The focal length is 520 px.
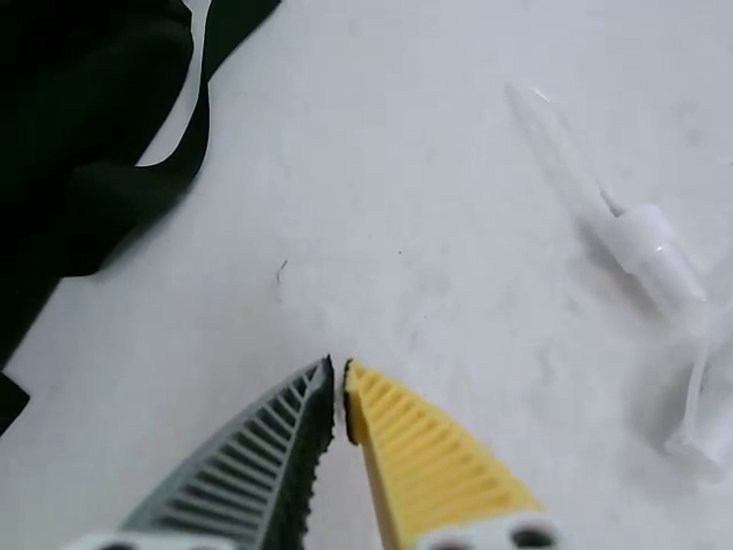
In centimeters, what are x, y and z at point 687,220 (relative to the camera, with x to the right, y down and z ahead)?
(13.3, -2.3, 21.5)

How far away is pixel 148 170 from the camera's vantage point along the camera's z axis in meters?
0.287

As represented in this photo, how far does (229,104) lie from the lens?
32.5 cm

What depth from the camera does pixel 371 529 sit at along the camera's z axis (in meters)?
0.183

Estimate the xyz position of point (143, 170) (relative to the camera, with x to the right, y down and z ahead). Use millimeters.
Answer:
(-123, -58, 285)

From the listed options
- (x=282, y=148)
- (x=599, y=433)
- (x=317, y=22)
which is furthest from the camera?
(x=317, y=22)

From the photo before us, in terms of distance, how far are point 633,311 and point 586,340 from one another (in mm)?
22

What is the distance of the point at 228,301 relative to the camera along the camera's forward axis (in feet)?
0.812

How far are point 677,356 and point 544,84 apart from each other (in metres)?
0.157

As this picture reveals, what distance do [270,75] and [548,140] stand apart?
0.180 meters

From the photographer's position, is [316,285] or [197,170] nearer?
[316,285]

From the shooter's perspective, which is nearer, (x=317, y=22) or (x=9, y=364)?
(x=9, y=364)

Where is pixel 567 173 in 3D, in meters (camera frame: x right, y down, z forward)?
(0.093, -0.048, 0.241)

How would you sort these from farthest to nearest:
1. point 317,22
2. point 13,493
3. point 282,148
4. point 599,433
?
point 317,22 → point 282,148 → point 13,493 → point 599,433

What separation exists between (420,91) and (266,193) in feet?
0.344

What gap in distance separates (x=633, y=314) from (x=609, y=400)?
36mm

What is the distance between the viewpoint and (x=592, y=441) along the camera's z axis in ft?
0.595

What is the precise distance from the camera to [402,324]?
0.220 metres

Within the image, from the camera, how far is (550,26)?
0.972 feet

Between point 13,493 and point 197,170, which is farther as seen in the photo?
point 197,170

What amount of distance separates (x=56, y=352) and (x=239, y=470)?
0.684 ft

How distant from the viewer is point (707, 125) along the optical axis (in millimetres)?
237

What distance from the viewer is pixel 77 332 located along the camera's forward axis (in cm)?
25.9
